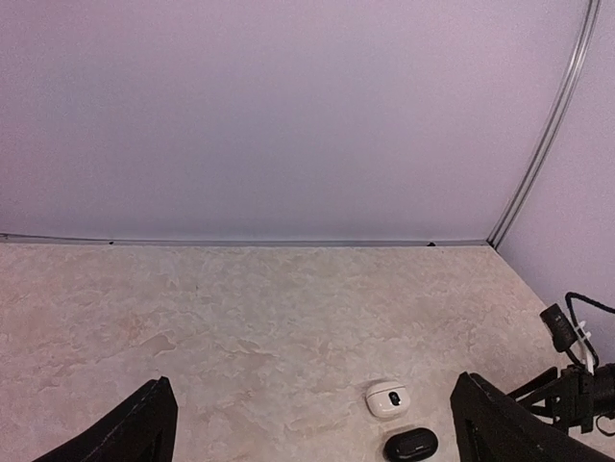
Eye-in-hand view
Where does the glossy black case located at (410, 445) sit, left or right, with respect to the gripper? Right
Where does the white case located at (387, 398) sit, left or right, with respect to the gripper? Right
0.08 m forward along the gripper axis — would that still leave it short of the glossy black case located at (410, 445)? Yes
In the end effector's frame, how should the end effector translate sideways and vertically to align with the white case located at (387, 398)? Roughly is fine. 9 cm right, 24 cm down
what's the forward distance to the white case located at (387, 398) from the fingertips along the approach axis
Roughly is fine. 17 cm
